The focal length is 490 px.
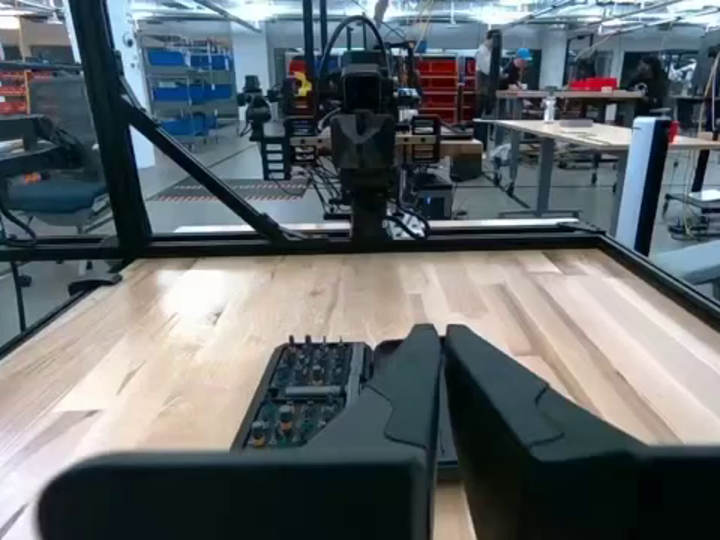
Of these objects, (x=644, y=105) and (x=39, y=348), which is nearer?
(x=39, y=348)

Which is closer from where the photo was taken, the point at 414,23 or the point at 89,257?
the point at 89,257

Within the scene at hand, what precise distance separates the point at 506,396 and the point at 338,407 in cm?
28.6

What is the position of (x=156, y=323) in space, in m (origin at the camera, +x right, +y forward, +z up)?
(-0.218, 0.542, -0.058)

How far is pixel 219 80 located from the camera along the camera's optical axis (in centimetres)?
414.2

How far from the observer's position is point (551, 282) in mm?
590

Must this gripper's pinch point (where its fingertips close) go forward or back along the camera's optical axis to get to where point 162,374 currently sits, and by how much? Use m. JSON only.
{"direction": "forward", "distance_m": 0.329}

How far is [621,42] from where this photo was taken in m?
3.913

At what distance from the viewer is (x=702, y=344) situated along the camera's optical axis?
427mm

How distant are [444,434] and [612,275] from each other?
0.402 m

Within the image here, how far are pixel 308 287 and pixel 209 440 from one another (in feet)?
0.964

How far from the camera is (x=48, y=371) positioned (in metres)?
0.455

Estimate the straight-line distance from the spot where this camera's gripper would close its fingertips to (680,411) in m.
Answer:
0.328

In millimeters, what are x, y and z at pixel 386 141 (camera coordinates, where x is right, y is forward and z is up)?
(31, 561, 148)

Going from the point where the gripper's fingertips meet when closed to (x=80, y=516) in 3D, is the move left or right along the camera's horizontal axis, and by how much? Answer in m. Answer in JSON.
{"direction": "left", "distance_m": 0.040}

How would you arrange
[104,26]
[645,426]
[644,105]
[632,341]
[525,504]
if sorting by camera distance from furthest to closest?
1. [644,105]
2. [104,26]
3. [632,341]
4. [645,426]
5. [525,504]

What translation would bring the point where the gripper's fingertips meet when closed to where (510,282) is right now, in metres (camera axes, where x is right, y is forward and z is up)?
(0.171, 0.488, 0.003)

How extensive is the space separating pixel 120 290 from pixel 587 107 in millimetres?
3597

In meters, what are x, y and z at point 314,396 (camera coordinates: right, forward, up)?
(-0.032, 0.354, -0.092)

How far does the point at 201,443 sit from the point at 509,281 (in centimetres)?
40.8

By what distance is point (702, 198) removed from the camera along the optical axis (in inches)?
108.40

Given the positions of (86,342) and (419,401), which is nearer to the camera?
(419,401)

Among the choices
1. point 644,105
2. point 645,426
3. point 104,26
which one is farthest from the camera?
point 644,105

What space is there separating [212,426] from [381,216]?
0.444 meters

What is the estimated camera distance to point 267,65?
4088mm

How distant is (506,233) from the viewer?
0.753 m

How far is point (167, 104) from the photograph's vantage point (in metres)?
4.093
